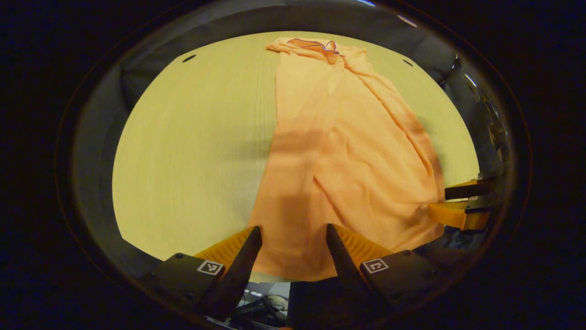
### What's the depth of the shirt seen at [339, 151] in this frame, in centimeters? Return JSON.
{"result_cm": 16.8}

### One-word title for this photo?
Laundry

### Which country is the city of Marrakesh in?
Marrakesh is in Morocco.

### Of the two, the surface at [279, 235] and the pale wooden counter seen at [192, 151], which one is farther back? Return JSON.
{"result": "pale wooden counter seen at [192, 151]"}

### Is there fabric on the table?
Yes, there is

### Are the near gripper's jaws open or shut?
Open, spread apart

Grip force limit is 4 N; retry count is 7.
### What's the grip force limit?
4 N

### Depth reading at the surface at [350, 188], in centimeters? Return JSON.
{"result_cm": 15.9}

